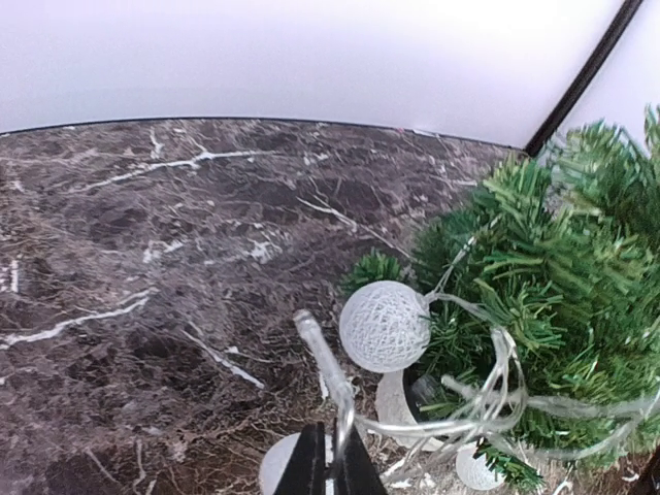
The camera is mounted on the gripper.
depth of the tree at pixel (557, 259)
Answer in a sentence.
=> The tree at pixel (557, 259) has a depth from the camera of 117 millimeters.
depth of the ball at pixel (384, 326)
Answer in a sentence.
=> The ball at pixel (384, 326) has a depth from the camera of 168 millimeters.
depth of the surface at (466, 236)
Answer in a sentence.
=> The surface at (466, 236) has a depth from the camera of 172 millimeters.
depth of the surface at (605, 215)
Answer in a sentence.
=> The surface at (605, 215) has a depth from the camera of 121 millimeters.
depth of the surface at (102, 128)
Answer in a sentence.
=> The surface at (102, 128) has a depth from the camera of 411 millimeters.
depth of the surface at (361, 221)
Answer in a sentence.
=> The surface at (361, 221) has a depth from the camera of 434 millimeters.
